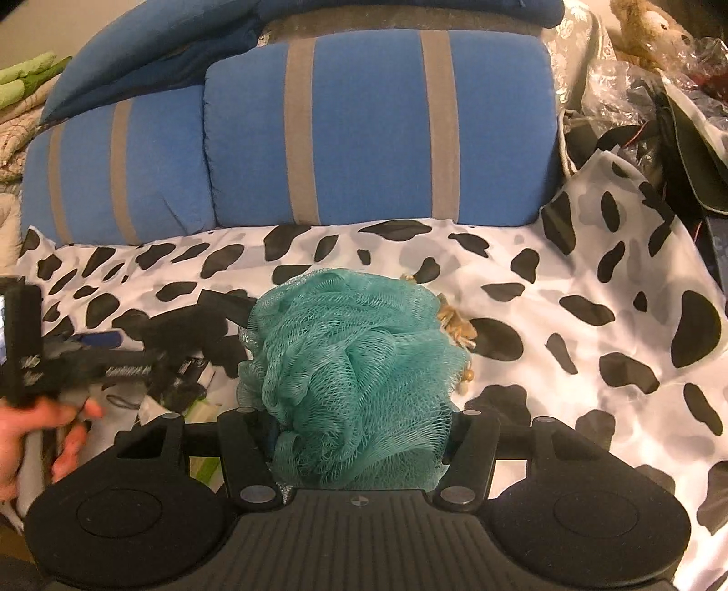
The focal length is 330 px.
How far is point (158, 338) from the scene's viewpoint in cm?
31.6

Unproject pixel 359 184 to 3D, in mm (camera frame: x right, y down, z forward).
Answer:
(2, -202, 495)

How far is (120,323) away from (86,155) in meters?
0.422

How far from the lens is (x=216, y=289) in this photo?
1.542 ft

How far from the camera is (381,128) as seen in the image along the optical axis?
447 millimetres

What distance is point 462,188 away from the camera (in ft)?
1.553

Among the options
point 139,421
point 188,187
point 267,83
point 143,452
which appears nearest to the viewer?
point 143,452

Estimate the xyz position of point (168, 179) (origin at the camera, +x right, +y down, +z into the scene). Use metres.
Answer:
(-0.350, -0.253, 0.525)

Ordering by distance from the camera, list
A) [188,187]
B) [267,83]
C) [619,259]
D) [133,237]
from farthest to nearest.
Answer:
[133,237] > [188,187] > [267,83] > [619,259]

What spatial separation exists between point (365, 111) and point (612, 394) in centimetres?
48.4

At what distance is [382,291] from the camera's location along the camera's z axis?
0.415 feet

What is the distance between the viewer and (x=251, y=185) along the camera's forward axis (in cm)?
52.5

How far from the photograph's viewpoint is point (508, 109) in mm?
401

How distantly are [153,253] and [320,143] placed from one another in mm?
380

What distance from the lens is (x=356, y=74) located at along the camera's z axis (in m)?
0.416

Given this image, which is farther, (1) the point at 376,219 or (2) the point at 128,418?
(1) the point at 376,219

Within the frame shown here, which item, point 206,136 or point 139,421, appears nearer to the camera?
point 139,421

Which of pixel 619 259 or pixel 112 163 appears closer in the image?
pixel 619 259

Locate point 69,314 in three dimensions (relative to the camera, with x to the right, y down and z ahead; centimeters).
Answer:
(-49.3, -0.4, 42.9)

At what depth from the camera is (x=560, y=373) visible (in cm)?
29.2

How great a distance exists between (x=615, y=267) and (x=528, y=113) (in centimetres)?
25.7

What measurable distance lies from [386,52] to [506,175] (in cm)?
26.4

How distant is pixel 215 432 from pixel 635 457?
33.4 cm
